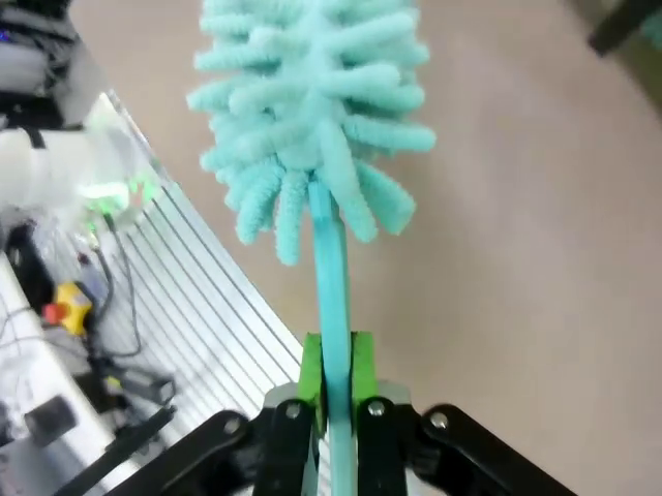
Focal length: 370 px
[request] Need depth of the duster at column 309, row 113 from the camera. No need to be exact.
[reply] 92 mm
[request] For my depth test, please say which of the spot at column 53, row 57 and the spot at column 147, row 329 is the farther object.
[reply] the spot at column 53, row 57
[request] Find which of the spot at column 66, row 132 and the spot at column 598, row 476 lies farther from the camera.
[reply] the spot at column 66, row 132
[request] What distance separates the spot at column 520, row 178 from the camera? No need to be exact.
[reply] 290 mm
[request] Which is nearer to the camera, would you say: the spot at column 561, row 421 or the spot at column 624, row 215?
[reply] the spot at column 624, row 215
